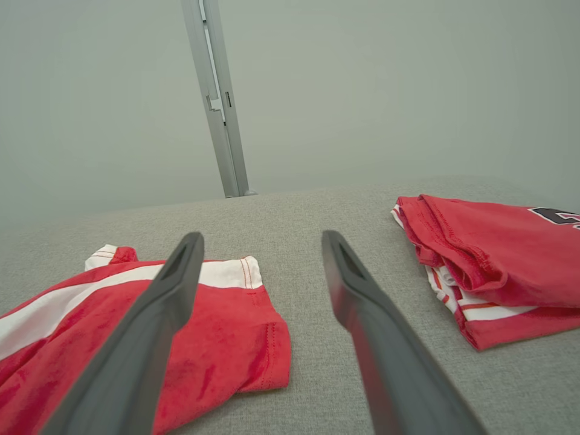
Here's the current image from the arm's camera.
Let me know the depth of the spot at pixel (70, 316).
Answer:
209 millimeters
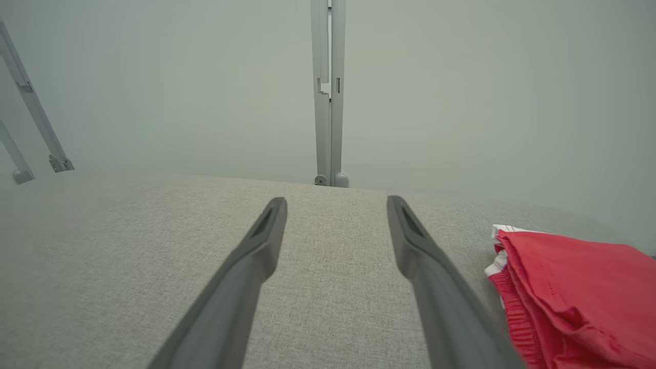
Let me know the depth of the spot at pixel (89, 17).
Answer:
649 millimeters
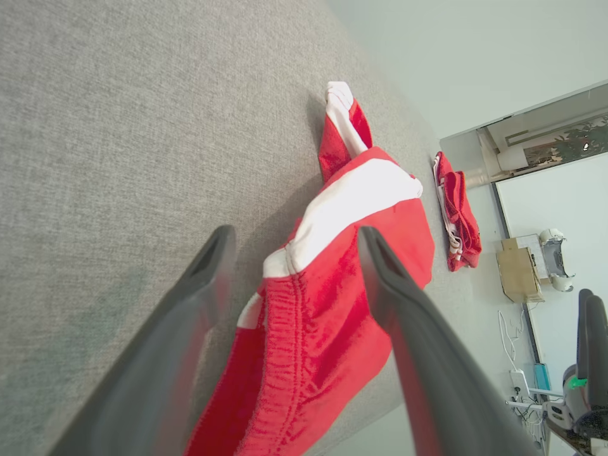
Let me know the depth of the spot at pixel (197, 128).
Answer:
165 millimeters
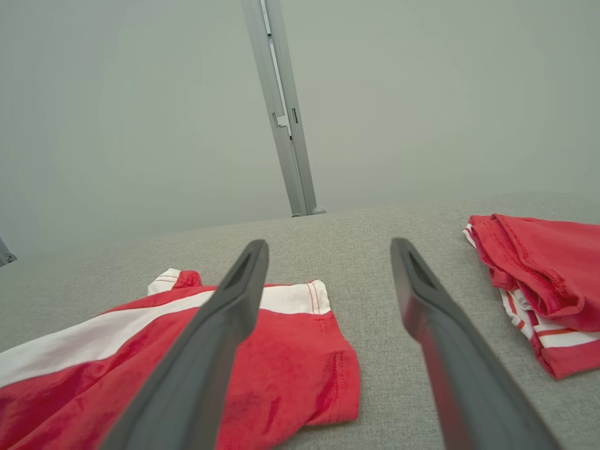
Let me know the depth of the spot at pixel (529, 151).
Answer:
679 millimeters
